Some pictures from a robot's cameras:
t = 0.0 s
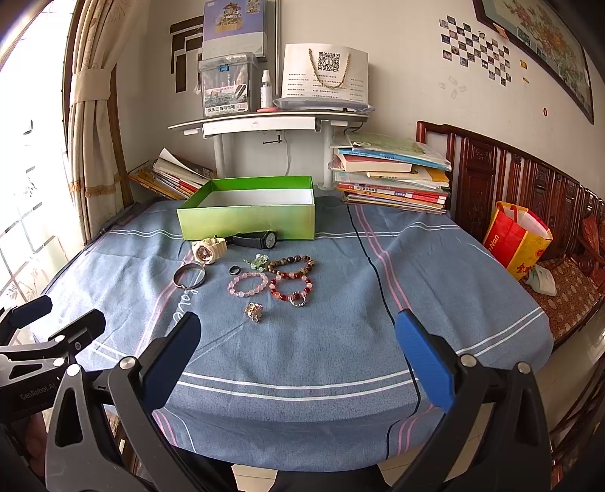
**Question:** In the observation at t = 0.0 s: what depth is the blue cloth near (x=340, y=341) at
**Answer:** approximately 10.1 inches

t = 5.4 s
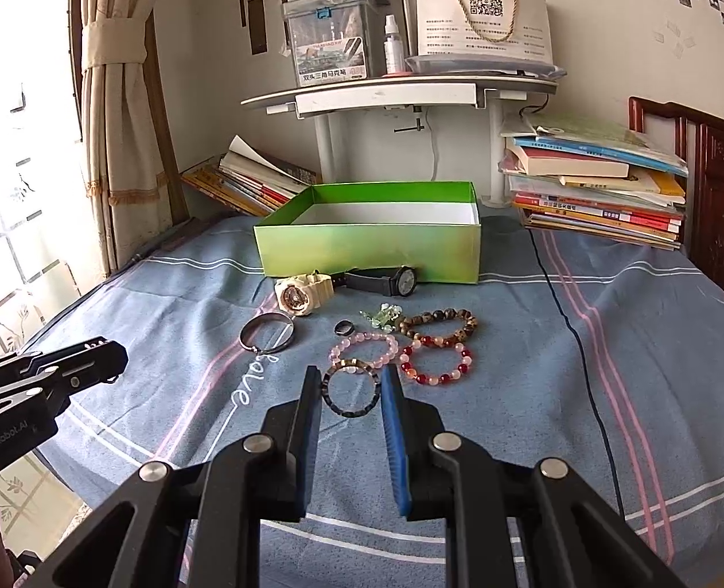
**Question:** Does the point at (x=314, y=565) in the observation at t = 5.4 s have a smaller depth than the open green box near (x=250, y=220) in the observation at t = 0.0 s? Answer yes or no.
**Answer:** yes

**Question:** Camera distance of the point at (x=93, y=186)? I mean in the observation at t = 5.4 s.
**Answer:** approximately 17.9 inches

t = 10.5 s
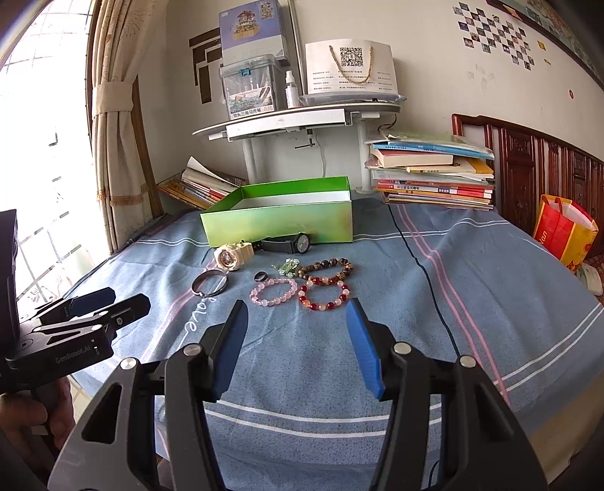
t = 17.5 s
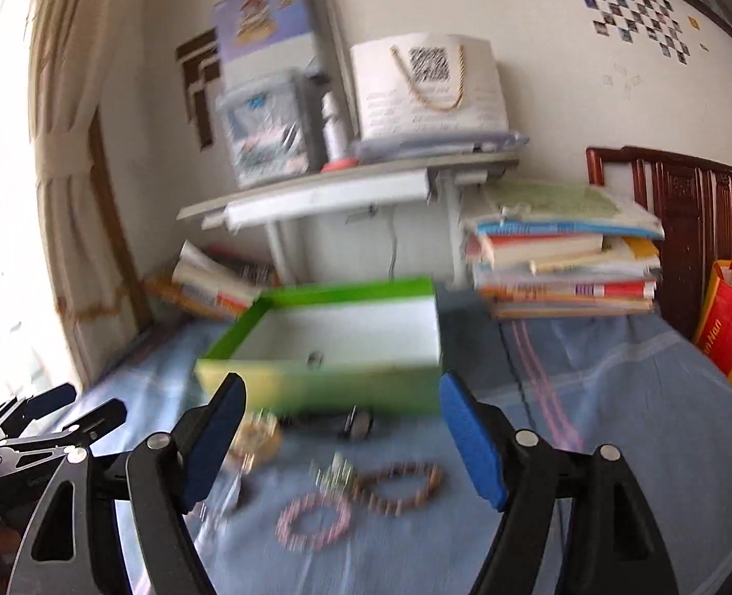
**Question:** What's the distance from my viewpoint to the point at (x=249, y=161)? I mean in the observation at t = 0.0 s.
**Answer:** approximately 29.4 inches

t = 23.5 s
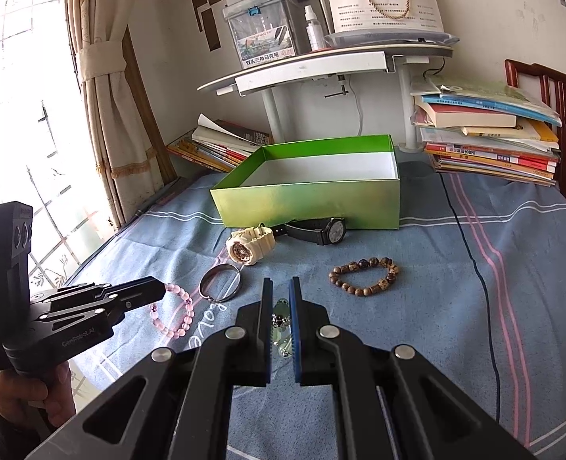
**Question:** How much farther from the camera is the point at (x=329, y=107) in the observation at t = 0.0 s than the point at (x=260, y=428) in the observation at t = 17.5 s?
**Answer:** 6.5 inches

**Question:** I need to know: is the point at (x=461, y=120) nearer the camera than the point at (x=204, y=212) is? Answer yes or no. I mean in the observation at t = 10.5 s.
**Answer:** no

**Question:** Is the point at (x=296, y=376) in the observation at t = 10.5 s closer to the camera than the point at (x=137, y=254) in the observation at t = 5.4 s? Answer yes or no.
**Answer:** yes

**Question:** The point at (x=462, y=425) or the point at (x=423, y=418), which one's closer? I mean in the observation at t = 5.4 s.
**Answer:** the point at (x=423, y=418)

